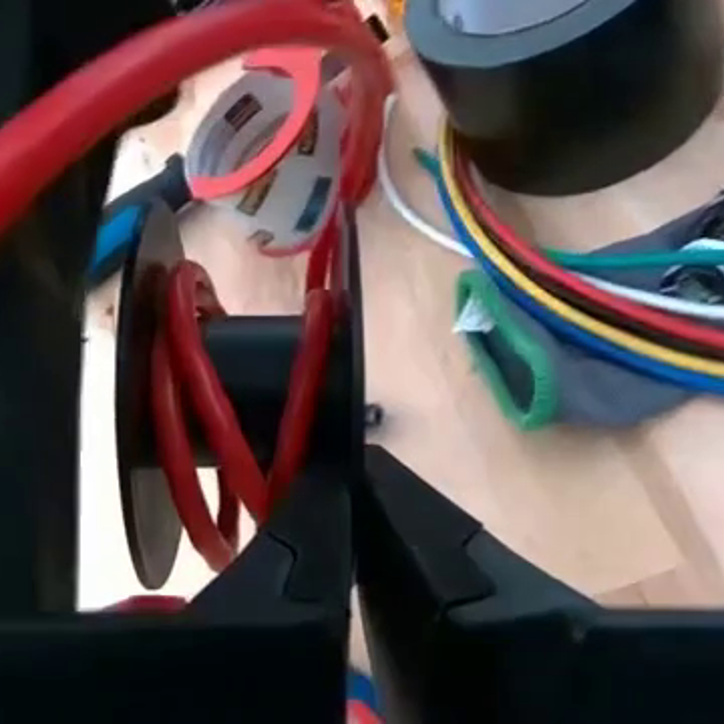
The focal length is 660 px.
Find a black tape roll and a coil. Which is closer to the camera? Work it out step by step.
Black tape roll: pixel (572, 81), depth ≈ 21.7 cm
Coil: pixel (250, 411), depth ≈ 11.2 cm
Compare the depths: 11.2 < 21.7
Answer: coil
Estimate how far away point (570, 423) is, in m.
0.23
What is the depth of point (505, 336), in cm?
23.4
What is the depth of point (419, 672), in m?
0.07
